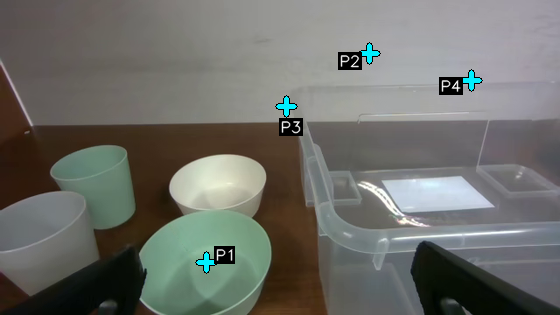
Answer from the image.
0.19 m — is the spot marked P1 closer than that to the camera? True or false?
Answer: False
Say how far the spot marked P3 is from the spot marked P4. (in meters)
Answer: The spot marked P4 lies at a distance from the spot marked P3 of about 0.389 m.
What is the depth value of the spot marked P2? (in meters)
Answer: The camera sees the spot marked P2 at a depth of 0.562 m.
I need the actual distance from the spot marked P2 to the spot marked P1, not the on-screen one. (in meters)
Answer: The segment joining the spot marked P2 and the spot marked P1 has a length of 0.484 m.
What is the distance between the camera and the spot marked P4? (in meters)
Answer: Seen from the camera, the spot marked P4 lies at a depth of 0.588 m.
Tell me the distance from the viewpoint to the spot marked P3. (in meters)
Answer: Judging by eye, the spot marked P3 is 0.617 m from the camera.
